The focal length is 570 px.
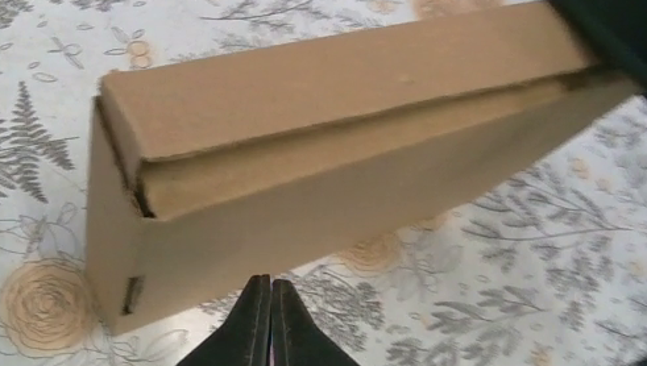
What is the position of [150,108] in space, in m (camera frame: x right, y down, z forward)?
(-0.035, -0.015, 0.114)

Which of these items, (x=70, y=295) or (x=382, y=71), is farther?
(x=70, y=295)

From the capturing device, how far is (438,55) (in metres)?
0.151

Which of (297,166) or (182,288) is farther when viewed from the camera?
(182,288)

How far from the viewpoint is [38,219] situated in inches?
9.04

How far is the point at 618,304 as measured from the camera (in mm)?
325

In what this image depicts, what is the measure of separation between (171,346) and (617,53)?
188 mm

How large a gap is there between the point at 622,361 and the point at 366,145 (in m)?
0.251

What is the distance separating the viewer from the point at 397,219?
25.2 centimetres

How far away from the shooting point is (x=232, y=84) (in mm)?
123

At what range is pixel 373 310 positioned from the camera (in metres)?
0.268

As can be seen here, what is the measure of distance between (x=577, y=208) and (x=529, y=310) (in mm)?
81

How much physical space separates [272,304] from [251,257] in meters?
0.068

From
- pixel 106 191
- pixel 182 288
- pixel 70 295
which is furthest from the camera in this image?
pixel 70 295

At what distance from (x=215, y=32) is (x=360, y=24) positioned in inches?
3.57

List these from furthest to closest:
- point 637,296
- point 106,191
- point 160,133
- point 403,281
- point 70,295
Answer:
point 637,296 > point 403,281 > point 70,295 > point 106,191 > point 160,133

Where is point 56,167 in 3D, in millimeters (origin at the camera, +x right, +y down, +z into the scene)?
(-118, -7, 242)

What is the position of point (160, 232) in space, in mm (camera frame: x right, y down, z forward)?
(-36, 11, 123)

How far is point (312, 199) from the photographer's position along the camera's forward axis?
5.98 inches

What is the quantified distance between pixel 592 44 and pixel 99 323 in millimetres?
201

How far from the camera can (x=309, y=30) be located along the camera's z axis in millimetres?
330

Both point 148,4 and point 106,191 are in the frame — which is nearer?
point 106,191

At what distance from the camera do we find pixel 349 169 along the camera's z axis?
140 mm
